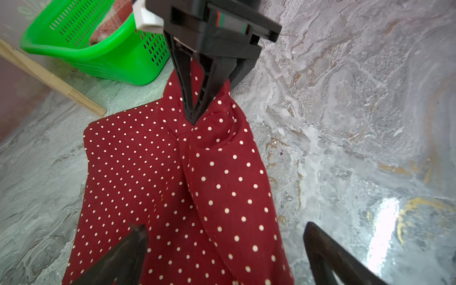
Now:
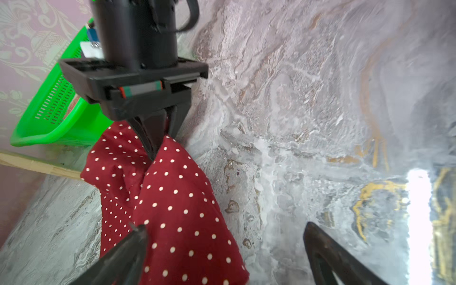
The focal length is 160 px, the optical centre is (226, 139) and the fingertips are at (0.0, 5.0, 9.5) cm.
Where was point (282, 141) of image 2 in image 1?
[334, 135]
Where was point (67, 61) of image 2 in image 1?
out of view
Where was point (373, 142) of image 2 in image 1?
[428, 162]
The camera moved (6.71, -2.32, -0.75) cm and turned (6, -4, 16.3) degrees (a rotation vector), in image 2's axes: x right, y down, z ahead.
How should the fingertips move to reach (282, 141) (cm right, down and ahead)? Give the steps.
In image 1: (334, 135)
Lens distortion: small
Without the rotation = (334, 135) rotated by (-6, 4, -16.3) degrees = (347, 119)
Disparity in x = 347 − 282 = 65 px
Pixels from centre = 347 − 226 = 121 px
Depth = (focal length × move right − pixels from centre × move ahead) / disparity = (160 × 6.71 − 121 × (-0.75)) / 65 = (1073.6 − (-90.75)) / 65 = 1164.35 / 65 = 17.9 cm
Right of the camera = (x − centre x) × depth / focal length = (282 − 226) × 17.9 / 160 = 6.3 cm
Down from the camera = (y − centre y) × depth / focal length = (141 − 139) × 17.9 / 160 = 0.2 cm
From the fingertips = (right, down, depth) − fingertips = (6.3, 0.2, 17.9) − (0.0, 5.0, 9.5) = (6.3, -4.8, 8.4) cm
Would closing now pinch that exact spot? no
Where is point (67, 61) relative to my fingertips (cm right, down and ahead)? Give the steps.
In image 1: out of view, so can't triangulate
Depth by eye ≈ 12.0 cm
Right of the camera ≈ -12.0 cm
Down from the camera ≈ -5.5 cm
From the fingertips = (right, down, depth) − fingertips = (-12.0, -5.5, 12.0) − (0.0, 5.0, 9.5) = (-12.0, -10.5, 2.5) cm
Would closing now pinch that exact spot? no
